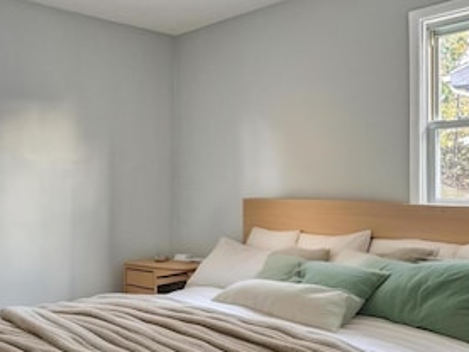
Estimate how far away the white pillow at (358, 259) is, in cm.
303.5
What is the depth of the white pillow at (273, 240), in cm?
376.0
